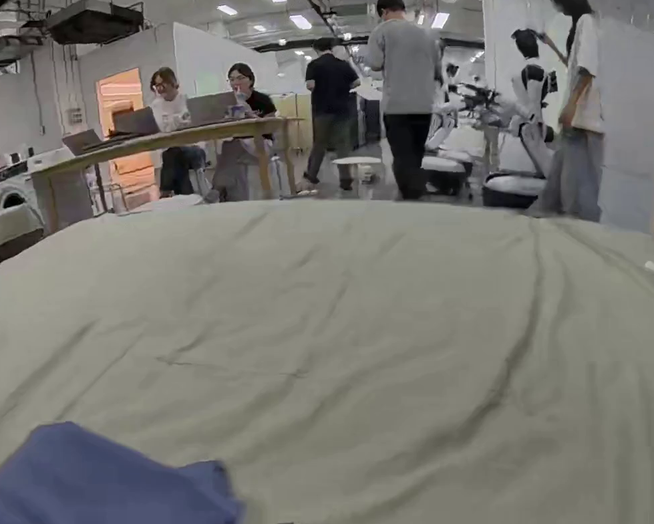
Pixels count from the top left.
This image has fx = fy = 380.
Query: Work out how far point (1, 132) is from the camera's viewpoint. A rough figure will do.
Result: 17 ft
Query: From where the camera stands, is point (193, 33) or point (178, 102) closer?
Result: Point (178, 102)
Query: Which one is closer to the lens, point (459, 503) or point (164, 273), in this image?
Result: Point (459, 503)
